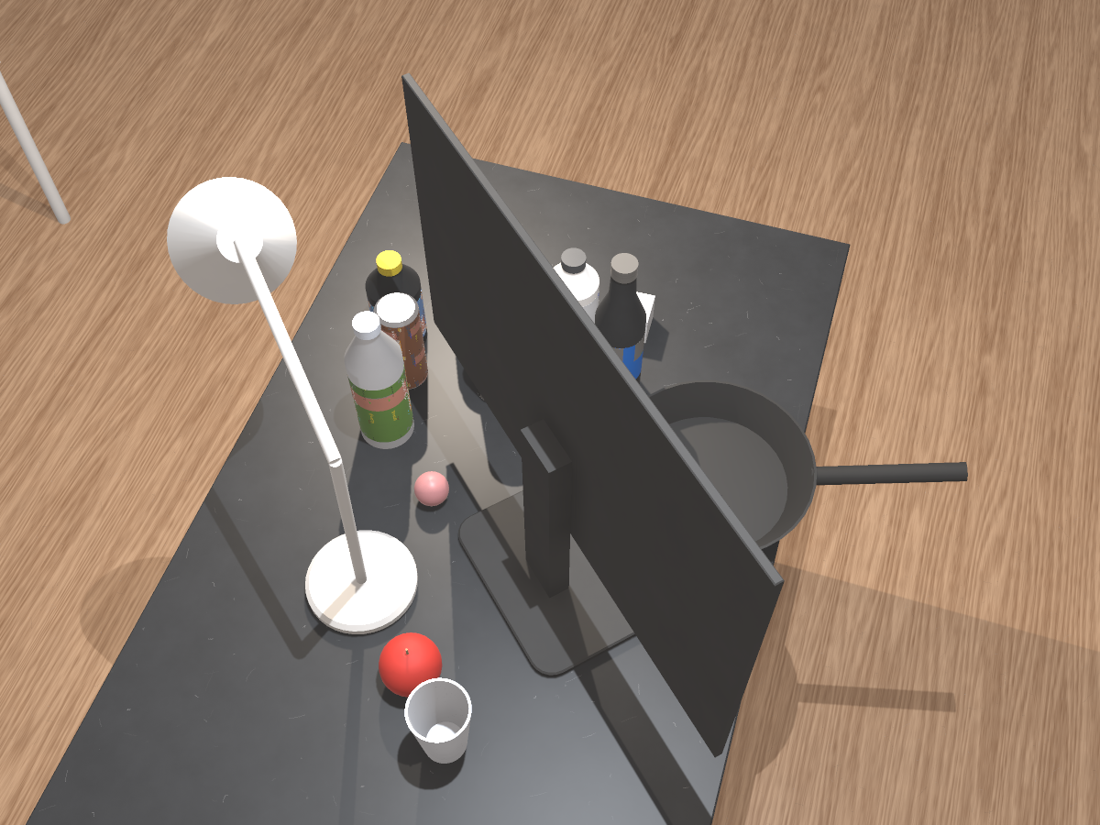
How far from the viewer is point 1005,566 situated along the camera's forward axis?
7.367 feet

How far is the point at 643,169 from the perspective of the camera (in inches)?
111.23

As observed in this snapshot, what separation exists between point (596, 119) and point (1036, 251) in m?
1.061

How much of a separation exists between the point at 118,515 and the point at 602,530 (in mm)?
1472

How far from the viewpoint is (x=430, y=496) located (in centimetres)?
138.7

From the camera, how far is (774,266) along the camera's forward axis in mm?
1623

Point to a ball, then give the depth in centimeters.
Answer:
(431, 489), 138.6 centimeters

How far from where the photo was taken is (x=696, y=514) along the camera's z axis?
2.922 feet

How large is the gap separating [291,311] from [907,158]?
58.06 inches

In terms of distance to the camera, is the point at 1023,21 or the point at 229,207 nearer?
the point at 229,207

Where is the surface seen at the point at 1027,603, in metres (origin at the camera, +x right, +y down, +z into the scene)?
(0.875, 0.350, 2.203)

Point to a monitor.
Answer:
[582,463]

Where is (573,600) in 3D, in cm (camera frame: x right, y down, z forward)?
(2.6, 21.0, 133.7)

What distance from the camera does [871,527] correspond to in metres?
2.291

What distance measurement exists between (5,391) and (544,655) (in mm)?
1645

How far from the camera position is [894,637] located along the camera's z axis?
2.166 meters

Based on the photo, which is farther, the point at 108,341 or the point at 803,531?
the point at 108,341

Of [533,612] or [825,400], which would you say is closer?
[533,612]

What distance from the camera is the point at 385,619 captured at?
1.318 m
